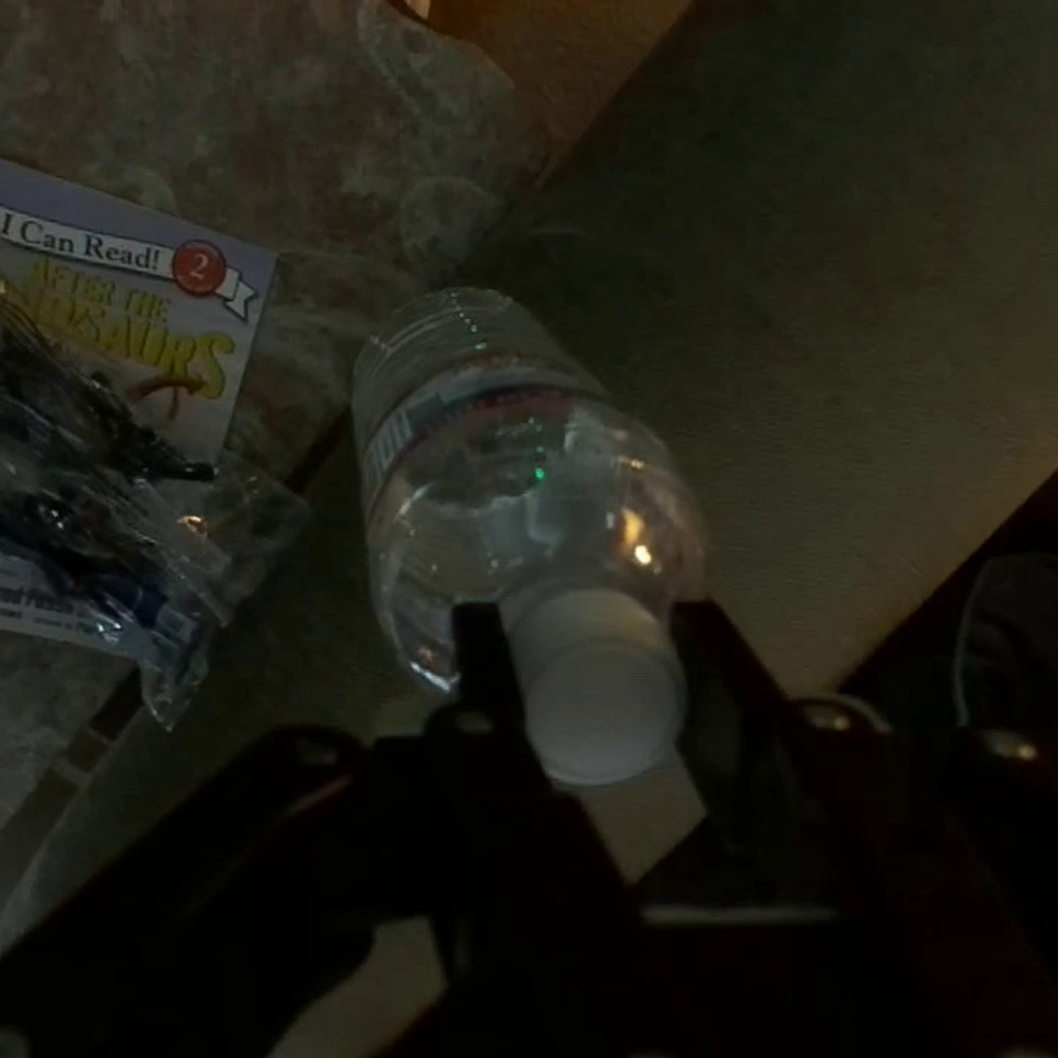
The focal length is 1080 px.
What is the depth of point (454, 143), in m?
0.519
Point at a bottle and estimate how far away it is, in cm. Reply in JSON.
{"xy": [532, 516], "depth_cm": 18.0}
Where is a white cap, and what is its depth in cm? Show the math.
Pixel: (591, 648)
Edges: (583, 591), (620, 780)
Apparent span = √((620 − 583)² + (780 − 591)²) = 193 px
Real span ≈ 2.8 cm
Distance = focal length × real span / apparent span = 1080 × 2.8 / 193 = 15.7 cm
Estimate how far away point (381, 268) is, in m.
0.535
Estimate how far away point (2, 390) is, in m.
0.501
